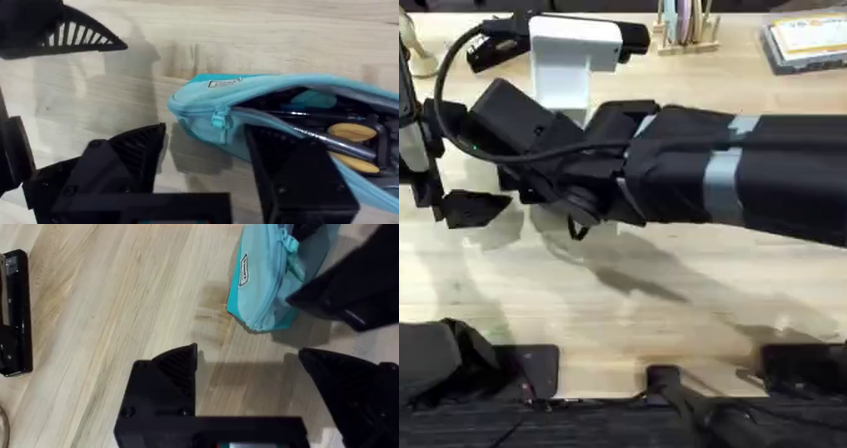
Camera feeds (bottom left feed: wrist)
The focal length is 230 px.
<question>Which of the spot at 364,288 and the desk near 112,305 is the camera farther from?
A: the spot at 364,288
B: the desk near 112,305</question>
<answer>B</answer>
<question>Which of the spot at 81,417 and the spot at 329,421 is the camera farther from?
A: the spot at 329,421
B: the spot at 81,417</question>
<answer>B</answer>
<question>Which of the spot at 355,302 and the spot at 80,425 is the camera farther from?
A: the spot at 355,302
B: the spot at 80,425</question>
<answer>B</answer>
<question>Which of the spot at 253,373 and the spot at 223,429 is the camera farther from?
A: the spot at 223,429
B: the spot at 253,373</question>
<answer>B</answer>
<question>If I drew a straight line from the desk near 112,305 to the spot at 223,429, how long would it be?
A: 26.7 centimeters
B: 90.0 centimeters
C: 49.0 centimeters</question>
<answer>A</answer>
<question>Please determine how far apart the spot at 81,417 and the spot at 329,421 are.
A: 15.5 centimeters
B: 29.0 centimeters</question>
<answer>B</answer>
